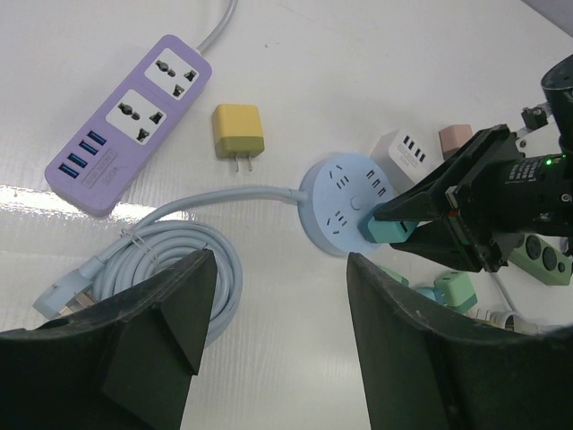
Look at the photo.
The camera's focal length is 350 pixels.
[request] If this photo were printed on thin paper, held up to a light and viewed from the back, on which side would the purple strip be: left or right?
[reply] right
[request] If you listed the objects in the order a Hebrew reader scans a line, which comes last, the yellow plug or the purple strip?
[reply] the purple strip
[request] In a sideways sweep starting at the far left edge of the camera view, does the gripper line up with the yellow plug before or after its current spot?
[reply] before
